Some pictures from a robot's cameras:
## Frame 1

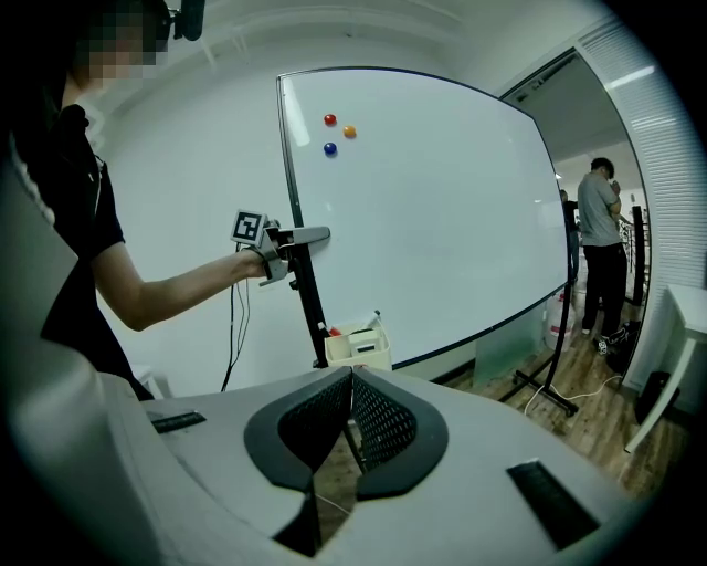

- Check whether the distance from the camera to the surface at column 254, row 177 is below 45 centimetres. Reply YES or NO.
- NO.
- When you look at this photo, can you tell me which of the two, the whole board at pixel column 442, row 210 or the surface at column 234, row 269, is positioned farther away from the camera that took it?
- The whole board at pixel column 442, row 210.
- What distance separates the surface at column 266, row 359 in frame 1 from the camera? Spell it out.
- Eighty-one centimetres.
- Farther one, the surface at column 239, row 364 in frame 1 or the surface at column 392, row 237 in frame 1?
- The surface at column 239, row 364 in frame 1.
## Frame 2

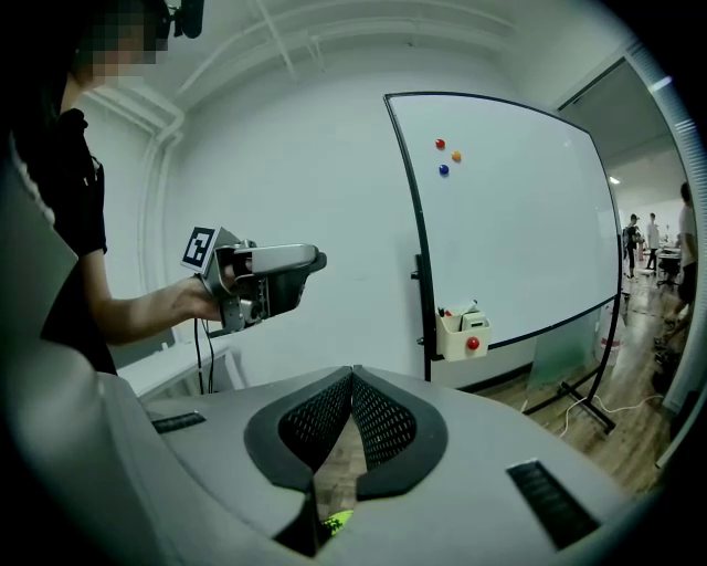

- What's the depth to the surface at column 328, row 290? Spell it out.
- Ninety-six centimetres.
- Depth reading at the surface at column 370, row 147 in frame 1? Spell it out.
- Thirty-one centimetres.
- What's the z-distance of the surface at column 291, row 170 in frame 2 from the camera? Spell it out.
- Ninety-one centimetres.
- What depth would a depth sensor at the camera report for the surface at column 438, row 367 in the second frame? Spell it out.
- Ninety-seven centimetres.
